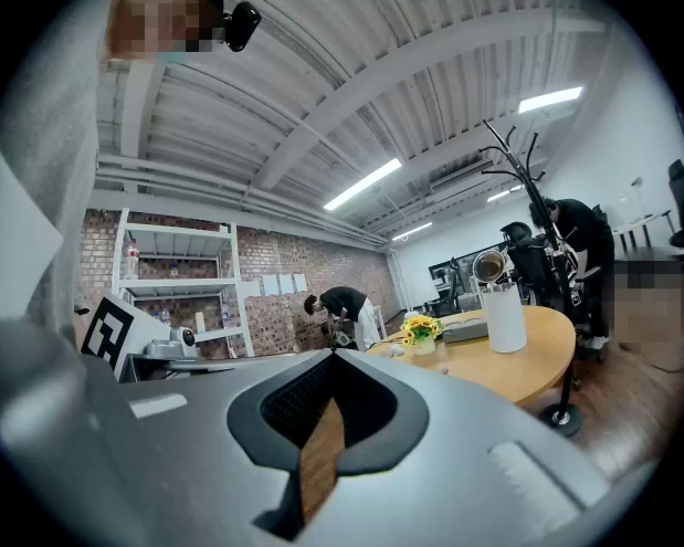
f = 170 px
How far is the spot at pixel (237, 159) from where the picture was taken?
1.62 m.
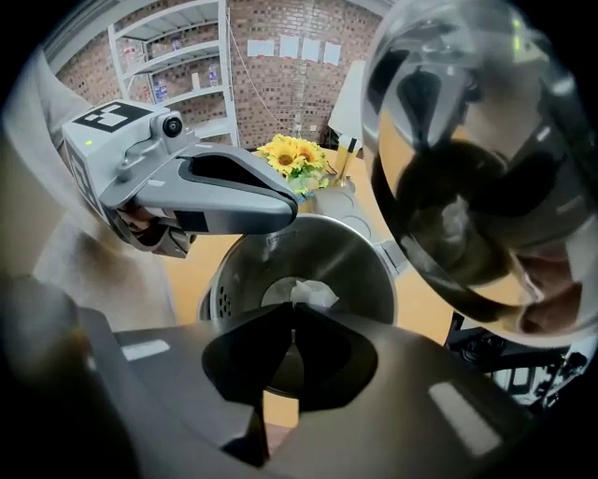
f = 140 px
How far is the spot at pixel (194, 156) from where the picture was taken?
0.10 m.
